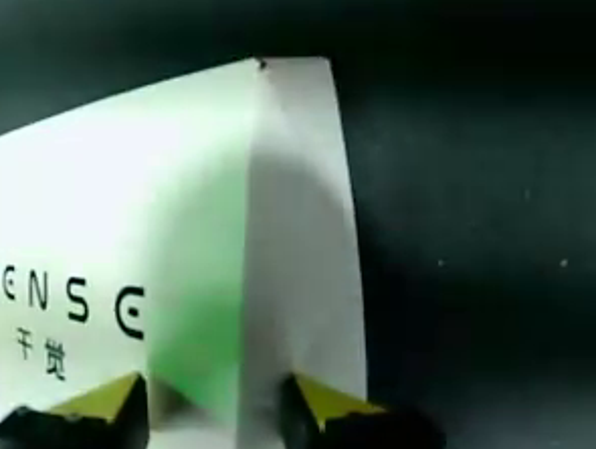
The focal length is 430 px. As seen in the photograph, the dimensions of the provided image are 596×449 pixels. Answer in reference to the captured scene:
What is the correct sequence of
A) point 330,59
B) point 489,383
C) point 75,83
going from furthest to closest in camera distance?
point 75,83, point 489,383, point 330,59

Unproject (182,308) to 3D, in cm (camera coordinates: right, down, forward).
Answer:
(-2.8, 2.1, 10.2)

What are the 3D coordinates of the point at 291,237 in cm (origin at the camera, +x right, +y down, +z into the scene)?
(-0.2, 0.3, 11.0)

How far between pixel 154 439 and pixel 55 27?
19.0cm

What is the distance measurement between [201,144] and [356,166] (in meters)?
0.06

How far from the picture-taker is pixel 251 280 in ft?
0.32

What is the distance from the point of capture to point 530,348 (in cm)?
13.7

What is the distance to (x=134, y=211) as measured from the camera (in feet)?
0.36

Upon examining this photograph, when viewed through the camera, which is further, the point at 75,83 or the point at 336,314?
the point at 75,83

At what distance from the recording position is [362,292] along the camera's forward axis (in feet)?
0.52

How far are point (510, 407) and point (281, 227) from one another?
0.419 feet

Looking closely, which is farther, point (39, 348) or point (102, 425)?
point (39, 348)

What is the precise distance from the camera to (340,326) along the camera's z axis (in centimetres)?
13.3

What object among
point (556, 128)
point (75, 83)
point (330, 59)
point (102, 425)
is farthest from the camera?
point (75, 83)

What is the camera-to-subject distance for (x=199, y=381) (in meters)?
0.10

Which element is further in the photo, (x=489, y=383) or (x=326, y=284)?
(x=489, y=383)

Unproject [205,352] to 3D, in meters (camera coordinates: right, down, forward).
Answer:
(-0.022, 0.031, 0.098)

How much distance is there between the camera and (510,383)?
145 millimetres

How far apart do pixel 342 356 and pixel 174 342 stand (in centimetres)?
5.8

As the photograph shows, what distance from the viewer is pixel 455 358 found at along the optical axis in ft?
0.49

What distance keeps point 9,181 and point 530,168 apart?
0.642ft

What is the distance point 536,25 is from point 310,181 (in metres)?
0.08

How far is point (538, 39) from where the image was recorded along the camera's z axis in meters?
0.10
